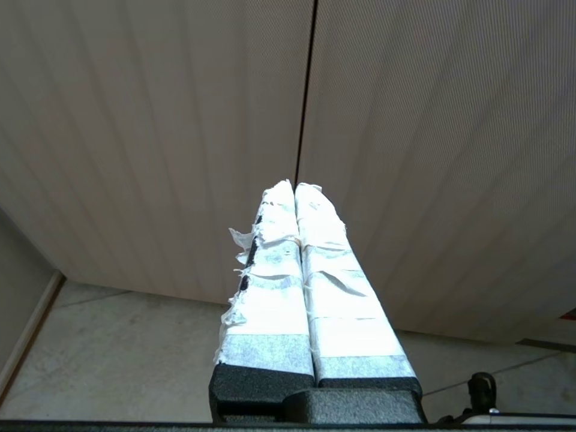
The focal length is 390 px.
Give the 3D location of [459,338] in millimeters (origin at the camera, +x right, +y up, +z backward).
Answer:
(338, -243, -802)

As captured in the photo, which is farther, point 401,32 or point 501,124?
point 501,124

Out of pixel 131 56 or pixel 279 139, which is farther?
pixel 279 139

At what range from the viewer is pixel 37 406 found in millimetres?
675

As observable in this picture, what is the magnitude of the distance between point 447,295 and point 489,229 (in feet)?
0.59

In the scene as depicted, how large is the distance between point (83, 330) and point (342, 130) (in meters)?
0.69

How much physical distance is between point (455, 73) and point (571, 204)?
0.21 m

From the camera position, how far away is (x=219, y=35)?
30.8cm

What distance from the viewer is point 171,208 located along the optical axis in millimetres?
514

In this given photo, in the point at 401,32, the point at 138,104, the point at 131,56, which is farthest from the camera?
the point at 138,104

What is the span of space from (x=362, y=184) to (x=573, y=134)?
18.5 centimetres

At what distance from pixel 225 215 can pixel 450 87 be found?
0.30 m

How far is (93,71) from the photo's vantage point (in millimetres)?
349

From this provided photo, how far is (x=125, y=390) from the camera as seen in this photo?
27.71 inches

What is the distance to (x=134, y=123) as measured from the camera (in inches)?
15.58

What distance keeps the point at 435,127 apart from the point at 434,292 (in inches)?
13.02

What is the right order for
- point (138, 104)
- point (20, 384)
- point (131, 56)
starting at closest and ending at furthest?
point (131, 56) → point (138, 104) → point (20, 384)

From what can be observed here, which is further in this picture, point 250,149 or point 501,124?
point 250,149

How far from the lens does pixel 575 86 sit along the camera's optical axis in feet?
1.03

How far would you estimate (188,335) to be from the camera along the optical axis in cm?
77.6

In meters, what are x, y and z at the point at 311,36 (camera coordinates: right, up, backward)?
(0.017, 0.136, -0.302)

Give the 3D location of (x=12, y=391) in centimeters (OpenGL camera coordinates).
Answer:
(-50.8, -32.4, -68.8)

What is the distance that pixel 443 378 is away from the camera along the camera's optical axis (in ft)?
2.47
